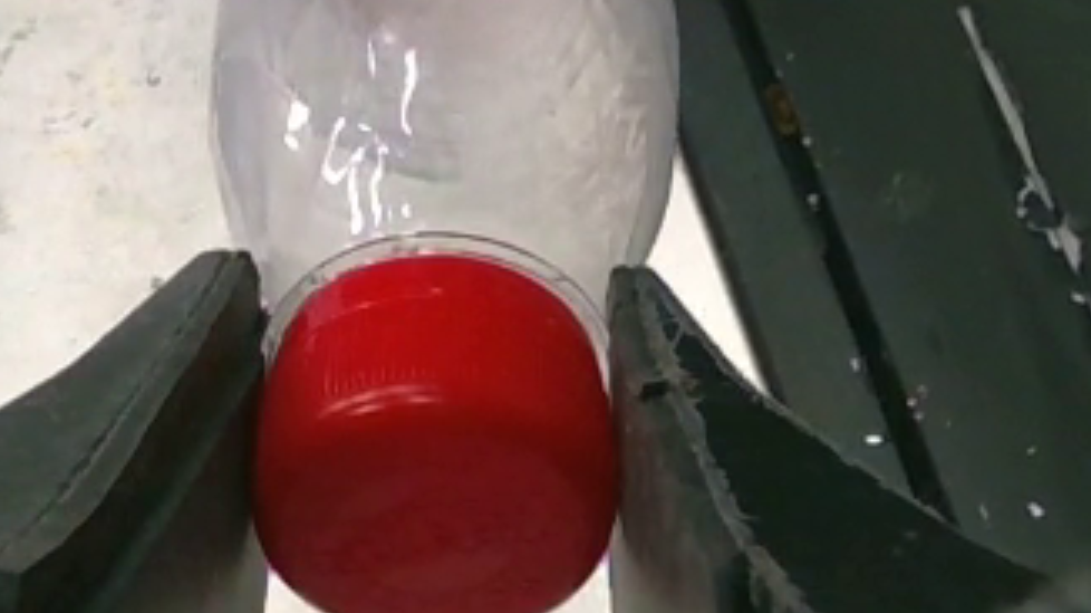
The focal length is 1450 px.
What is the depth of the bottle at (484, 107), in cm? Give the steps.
Real size: about 5.1 cm
Opposite edges: (211, 96), (673, 116)
Size in pixels = sqrt((673 - 211)^2 + (116 - 96)^2) = 462 px
Distance from the camera = focal length * real size / size in pixels = 1450 * 5.1 / 462 = 16.0 cm
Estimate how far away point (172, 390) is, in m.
0.105
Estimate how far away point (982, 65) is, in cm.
45.3
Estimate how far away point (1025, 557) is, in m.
0.416
